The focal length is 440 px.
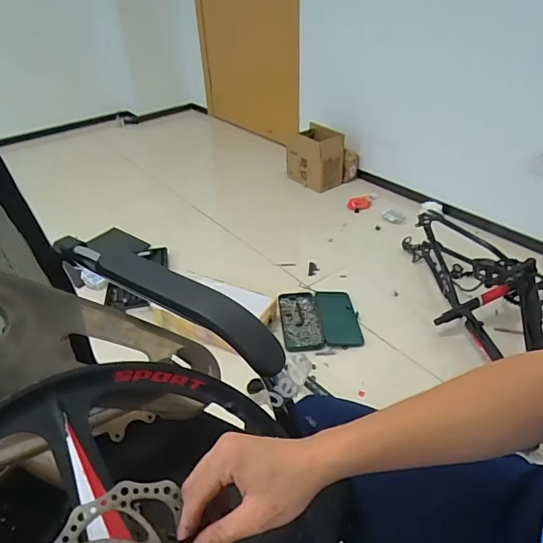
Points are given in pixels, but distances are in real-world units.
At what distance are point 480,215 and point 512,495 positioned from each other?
1572 mm

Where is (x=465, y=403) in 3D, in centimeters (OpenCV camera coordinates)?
(16.3, 11.1, 37.0)

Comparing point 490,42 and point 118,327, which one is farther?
point 490,42

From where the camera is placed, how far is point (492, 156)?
1.558 metres

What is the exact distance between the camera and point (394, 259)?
1.696 metres

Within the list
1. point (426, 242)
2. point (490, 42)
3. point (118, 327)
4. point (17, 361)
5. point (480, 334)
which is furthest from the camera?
point (426, 242)

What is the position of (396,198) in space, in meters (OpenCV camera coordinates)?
(0.570, -0.335, 2.007)

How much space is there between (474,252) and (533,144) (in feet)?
1.361

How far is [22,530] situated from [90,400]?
0.597ft

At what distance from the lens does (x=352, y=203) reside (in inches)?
78.01

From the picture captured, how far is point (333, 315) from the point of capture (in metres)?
1.422

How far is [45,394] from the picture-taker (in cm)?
44.7

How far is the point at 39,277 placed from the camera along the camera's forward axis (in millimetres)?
589

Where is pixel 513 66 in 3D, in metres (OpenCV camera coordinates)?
(0.622, -0.527, 1.132)

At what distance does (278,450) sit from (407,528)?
0.914 ft

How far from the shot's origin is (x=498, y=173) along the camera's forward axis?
5.386 feet

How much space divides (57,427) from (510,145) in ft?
5.242

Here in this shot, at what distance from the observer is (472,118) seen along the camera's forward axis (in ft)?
4.491

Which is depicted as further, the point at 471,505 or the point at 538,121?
the point at 538,121

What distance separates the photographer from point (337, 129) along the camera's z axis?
2.100m

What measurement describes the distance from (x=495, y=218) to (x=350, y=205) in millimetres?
602

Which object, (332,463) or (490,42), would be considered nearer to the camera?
(332,463)

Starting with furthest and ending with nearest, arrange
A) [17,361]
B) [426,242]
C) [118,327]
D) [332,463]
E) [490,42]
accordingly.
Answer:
1. [426,242]
2. [490,42]
3. [118,327]
4. [17,361]
5. [332,463]
